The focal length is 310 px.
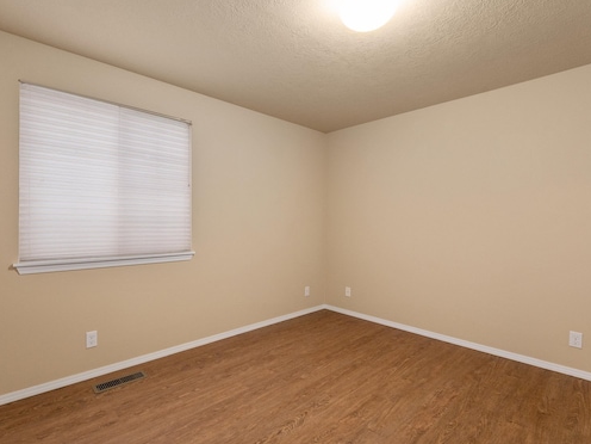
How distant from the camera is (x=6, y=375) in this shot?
2.08m

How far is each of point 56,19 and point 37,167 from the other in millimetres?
994

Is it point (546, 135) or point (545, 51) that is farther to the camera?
point (546, 135)

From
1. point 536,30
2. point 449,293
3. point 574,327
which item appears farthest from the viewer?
point 449,293

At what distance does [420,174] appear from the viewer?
12.0 feet

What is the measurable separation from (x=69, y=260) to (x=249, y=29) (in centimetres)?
214

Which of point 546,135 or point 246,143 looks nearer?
point 546,135

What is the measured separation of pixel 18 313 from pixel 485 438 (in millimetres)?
3160

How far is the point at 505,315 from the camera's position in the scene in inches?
121

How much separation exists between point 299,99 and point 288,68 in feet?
2.30

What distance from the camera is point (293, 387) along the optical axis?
2.44 metres

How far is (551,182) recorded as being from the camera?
9.35ft

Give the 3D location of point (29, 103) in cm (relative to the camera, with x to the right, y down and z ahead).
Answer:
(-191, -85, 215)

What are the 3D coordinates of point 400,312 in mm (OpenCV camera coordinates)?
(1254, 1078, 3824)

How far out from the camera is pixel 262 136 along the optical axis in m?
3.80

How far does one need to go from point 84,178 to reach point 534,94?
12.9 ft

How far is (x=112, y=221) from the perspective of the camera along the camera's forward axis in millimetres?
2557

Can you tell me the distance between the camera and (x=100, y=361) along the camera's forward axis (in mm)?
2511

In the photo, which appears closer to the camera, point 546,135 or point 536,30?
point 536,30

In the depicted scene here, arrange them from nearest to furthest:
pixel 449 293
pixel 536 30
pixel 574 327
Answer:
pixel 536 30
pixel 574 327
pixel 449 293

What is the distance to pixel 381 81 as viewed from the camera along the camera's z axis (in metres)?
2.92

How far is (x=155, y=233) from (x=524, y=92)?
3.63m

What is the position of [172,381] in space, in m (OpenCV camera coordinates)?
(-1.00, 1.27, 2.47)
